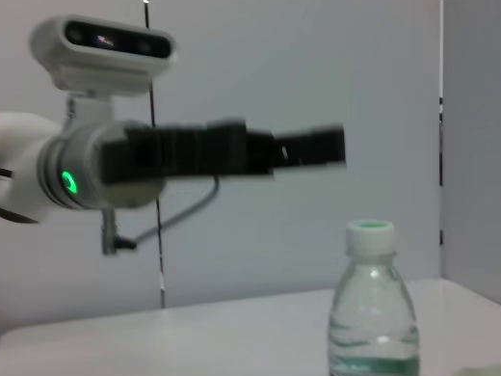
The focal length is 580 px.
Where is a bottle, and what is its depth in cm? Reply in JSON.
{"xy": [372, 322], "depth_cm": 36.7}
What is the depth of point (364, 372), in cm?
36.8
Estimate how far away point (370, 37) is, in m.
0.787
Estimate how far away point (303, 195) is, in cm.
79.6
